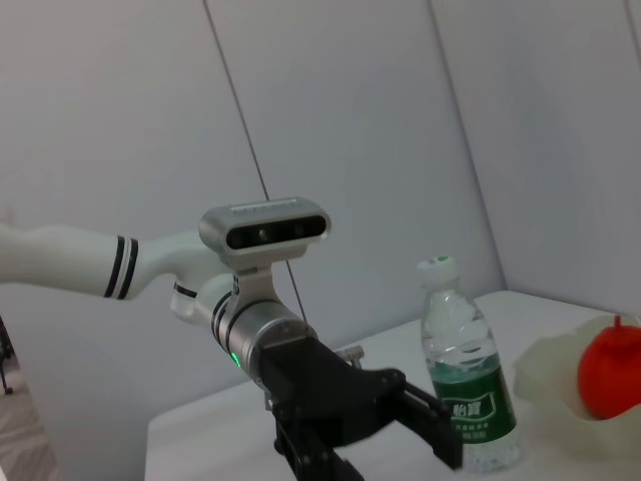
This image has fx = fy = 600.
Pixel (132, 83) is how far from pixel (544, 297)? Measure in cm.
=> roughly 68.0 cm
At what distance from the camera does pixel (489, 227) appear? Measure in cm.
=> roughly 102.2 cm
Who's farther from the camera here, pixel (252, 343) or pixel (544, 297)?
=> pixel (544, 297)
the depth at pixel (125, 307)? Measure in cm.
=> roughly 87.7 cm
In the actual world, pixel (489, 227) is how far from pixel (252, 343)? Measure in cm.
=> roughly 68.2 cm
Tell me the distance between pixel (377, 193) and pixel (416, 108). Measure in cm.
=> roughly 14.9 cm
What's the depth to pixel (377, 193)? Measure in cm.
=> roughly 96.3 cm
